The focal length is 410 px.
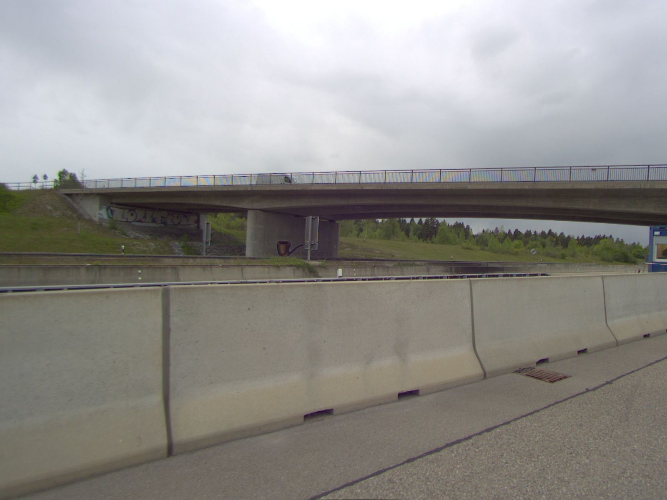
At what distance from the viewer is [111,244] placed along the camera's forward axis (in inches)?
1694

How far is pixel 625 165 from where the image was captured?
93.7 feet

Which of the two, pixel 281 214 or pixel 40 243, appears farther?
pixel 281 214

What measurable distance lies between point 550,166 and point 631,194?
6.43 metres

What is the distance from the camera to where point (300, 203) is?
43.2 meters

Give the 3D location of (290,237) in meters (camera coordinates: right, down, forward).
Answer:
(-4.91, -1.41, 48.43)

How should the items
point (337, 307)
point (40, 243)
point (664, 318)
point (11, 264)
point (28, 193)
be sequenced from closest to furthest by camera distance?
point (337, 307) → point (664, 318) → point (11, 264) → point (40, 243) → point (28, 193)

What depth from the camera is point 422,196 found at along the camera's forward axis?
37148 millimetres

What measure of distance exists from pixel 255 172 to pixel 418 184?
2237 centimetres

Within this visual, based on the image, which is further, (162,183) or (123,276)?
(162,183)

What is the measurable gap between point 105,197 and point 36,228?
11.0 meters

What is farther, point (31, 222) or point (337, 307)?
point (31, 222)

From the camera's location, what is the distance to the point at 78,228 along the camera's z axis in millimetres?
50411

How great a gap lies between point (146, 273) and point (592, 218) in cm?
4033

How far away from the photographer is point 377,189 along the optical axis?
3760 centimetres

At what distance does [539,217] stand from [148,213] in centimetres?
5093

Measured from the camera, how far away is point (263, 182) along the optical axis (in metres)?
49.2

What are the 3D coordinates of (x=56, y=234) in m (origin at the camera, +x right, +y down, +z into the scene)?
(-26.15, -1.41, 40.87)

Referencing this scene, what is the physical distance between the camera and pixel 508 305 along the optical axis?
213 inches

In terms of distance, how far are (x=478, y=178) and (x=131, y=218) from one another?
4708cm

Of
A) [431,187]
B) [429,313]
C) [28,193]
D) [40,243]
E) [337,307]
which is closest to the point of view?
[337,307]

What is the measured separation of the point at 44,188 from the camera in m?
57.8

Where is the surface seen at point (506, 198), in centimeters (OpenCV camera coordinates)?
(1471, -420, 3399)
